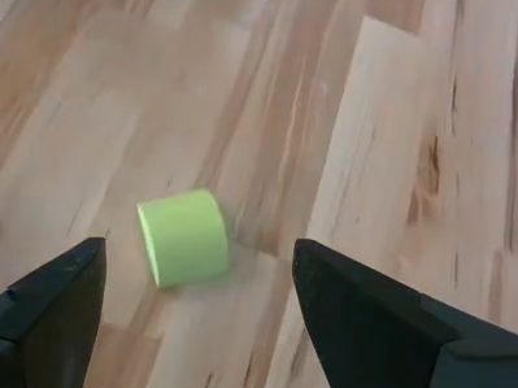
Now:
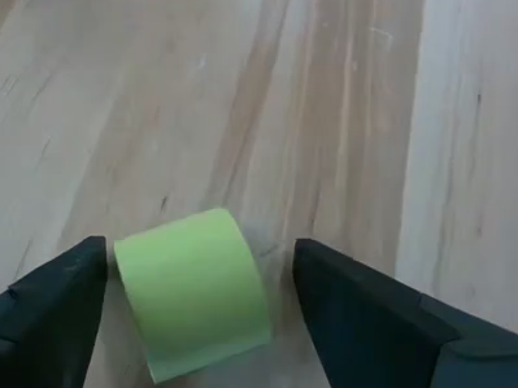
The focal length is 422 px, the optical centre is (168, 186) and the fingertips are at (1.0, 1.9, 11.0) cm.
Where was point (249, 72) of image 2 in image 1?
[232, 99]
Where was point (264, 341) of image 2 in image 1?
[223, 271]
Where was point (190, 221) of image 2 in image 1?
[185, 196]
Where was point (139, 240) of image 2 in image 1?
[154, 205]
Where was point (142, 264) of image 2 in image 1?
[157, 218]
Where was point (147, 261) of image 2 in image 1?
[160, 217]
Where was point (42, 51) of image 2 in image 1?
[94, 70]
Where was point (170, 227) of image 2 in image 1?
[173, 199]
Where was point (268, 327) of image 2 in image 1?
[226, 264]
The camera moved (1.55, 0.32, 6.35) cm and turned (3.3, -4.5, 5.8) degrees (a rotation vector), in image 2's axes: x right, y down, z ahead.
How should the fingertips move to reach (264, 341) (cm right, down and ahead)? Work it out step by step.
Match in image 1: (223, 271)
Lens distortion: small
Corrected for the turn = (223, 271) rotated by (-3.3, 4.5, -5.8) degrees = (268, 290)
Shift in y = 290 - 341 = -51 px
Pixels from centre = 290 - 186 = 104 px
Depth = (focal length × move down - pixels from centre × move ahead) / shift = (422 × 0.32 - 104 × 6.35) / (-51) = (135.04 - 660.4) / (-51) = -525.36 / (-51) = 10.3 cm
Right of the camera = (x - centre x) × depth / focal length = (264 - 168) × 10.3 / 422 = 2.3 cm
Down from the camera = (y - centre y) × depth / focal length = (341 - 186) × 10.3 / 422 = 3.8 cm
From the fingertips = (right, down, depth) - fingertips = (2.3, 3.8, 10.3) - (1.0, 1.9, 11.0) = (1.3, 1.9, -0.7) cm
Would closing now pinch that exact spot? maybe
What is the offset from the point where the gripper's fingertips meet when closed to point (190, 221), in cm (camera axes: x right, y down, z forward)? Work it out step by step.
Match in image 1: (185, 196)
Lens distortion: small
Corrected for the turn = (185, 196) rotated by (-3.3, 4.5, -5.8) degrees = (221, 217)
Shift in x = 221 - 190 = 31 px
Pixels from centre = 221 - 168 = 53 px
Depth = (focal length × move right - pixels from centre × move ahead) / shift = (422 × 1.55 - 53 × 6.35) / 31 = (654.1 - 336.55) / 31 = 317.55 / 31 = 10.2 cm
Right of the camera = (x - centre x) × depth / focal length = (190 - 168) × 10.2 / 422 = 0.5 cm
Down from the camera = (y - centre y) × depth / focal length = (221 - 186) × 10.2 / 422 = 0.8 cm
From the fingertips = (right, down, depth) - fingertips = (0.5, 0.8, 10.2) - (1.0, 1.9, 11.0) = (-0.5, -1.1, -0.8) cm
Would closing now pinch that exact spot? maybe
